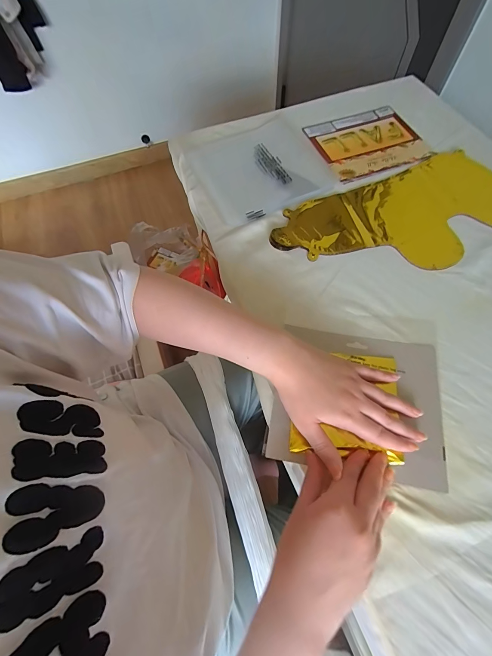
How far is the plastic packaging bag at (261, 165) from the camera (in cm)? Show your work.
Endpoints: (206, 191), (314, 149)
Physical span ≈ 20.5 cm
Apparent span = √((314 − 206)² + (191 − 149)²) = 116 px
Focal length ≈ 300 px
Depth = focal length × physical span / apparent span = 300 × 20.5 / 116 = 53.0 cm
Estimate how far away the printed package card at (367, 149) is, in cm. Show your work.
Endpoints: (303, 129), (431, 154)
Physical span ≈ 23.8 cm
Apparent span = √((431 − 303)² + (154 − 129)²) = 130 px
Depth = focal length × physical span / apparent span = 300 × 23.8 / 130 = 54.9 cm
